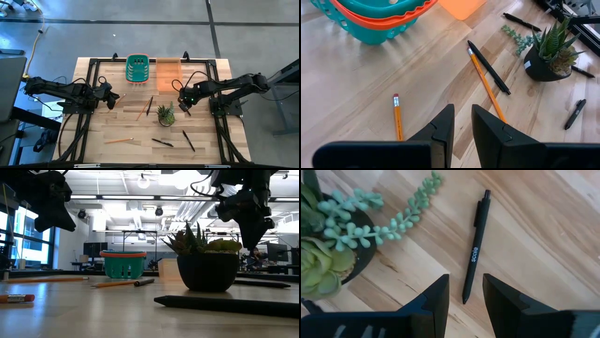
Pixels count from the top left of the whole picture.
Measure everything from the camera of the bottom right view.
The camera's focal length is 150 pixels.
Q1. Do you know how far the fingertips are from the black pen at x=475, y=244 in centimeters?
A1. 8 cm

